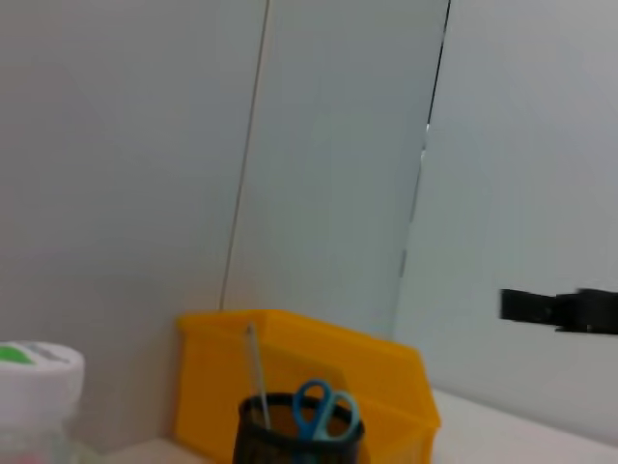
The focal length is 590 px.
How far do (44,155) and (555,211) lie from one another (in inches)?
25.91

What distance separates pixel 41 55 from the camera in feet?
1.336

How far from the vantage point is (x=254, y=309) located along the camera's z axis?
63.4 cm

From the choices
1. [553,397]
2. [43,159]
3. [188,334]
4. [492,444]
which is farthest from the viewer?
[553,397]

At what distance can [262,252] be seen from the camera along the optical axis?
0.636 m

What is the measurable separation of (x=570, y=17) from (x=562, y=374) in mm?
485

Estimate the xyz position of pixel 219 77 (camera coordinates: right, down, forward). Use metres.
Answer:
(-0.076, -0.145, 0.545)

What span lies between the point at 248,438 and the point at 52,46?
11.66 inches

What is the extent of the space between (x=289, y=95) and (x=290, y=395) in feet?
1.109

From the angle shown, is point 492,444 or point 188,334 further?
point 492,444

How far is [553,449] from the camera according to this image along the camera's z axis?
2.298 ft

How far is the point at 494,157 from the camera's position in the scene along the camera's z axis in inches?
33.90

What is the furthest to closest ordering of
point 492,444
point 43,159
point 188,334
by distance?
point 492,444, point 188,334, point 43,159

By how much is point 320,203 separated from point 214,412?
0.290m

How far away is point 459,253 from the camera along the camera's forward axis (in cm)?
88.5

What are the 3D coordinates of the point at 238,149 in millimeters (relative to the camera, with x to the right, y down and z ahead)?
(-62, -84, 581)

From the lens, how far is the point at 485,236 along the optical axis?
865 millimetres

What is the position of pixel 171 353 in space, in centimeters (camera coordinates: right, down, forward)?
(-12.1, 11.0, 54.8)

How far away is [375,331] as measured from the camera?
890 mm

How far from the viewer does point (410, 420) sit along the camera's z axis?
545mm

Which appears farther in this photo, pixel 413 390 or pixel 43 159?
pixel 413 390

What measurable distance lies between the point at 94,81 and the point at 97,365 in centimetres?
22.5
